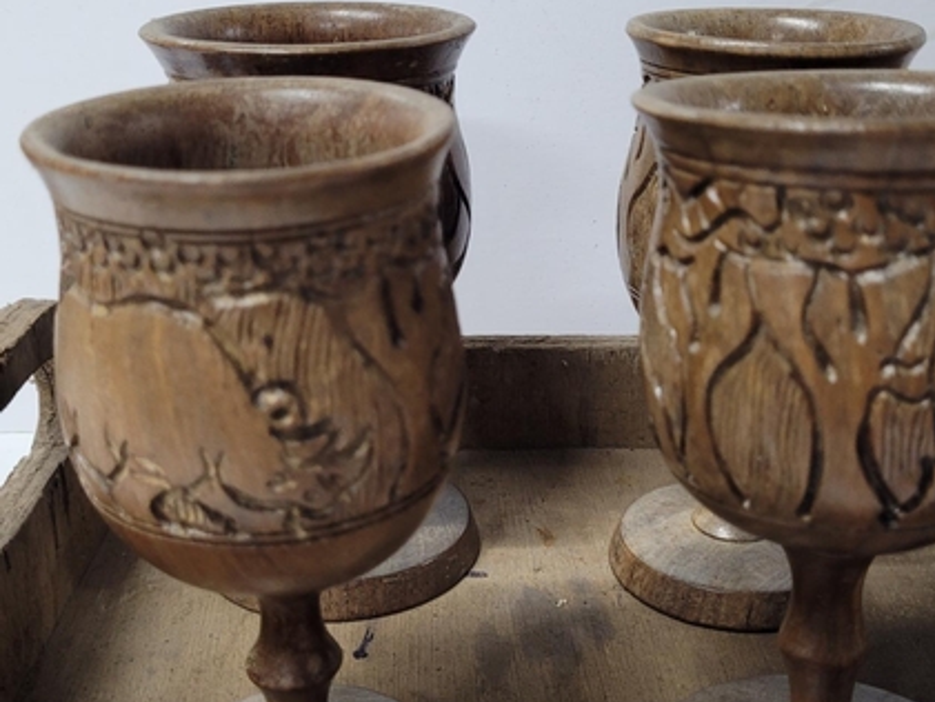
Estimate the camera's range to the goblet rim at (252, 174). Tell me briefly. Roughly 33.9 cm.
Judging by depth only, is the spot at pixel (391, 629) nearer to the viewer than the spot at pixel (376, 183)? no
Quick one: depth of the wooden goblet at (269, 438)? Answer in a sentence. It's 35.6 cm away.
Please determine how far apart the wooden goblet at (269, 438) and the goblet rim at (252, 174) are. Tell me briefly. Approximately 4.7 cm.
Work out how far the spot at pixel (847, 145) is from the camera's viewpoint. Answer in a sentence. It's about 34.3 cm away.
